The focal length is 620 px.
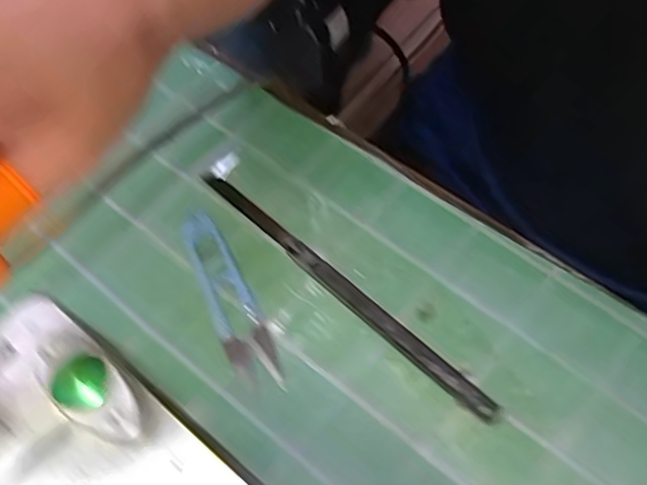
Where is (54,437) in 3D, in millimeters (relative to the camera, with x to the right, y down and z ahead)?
(-119, 86, 276)

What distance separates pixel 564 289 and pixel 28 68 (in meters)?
0.27

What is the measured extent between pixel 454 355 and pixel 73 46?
0.22 m

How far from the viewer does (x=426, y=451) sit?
0.29m

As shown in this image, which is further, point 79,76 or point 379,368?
point 379,368

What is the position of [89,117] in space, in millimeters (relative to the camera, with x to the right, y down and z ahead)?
(-84, -45, 224)

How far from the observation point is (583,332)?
0.32m

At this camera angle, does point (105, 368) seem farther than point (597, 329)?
No

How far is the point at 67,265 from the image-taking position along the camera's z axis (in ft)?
1.08

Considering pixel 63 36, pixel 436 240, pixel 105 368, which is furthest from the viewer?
pixel 436 240

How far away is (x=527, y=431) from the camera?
0.29 m

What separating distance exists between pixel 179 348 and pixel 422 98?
26.6cm

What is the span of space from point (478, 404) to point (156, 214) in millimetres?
199

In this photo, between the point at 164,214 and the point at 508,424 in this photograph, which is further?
the point at 164,214

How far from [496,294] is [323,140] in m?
0.13

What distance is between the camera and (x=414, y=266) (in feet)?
1.10

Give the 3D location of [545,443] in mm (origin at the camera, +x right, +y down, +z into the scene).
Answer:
(103, 93, 289)

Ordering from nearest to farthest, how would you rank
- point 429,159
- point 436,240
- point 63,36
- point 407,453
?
1. point 63,36
2. point 407,453
3. point 436,240
4. point 429,159

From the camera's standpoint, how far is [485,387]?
0.993 feet

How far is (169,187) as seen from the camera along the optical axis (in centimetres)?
35.5

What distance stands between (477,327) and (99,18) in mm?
223

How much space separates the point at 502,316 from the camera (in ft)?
1.06

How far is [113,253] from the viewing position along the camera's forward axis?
336 millimetres
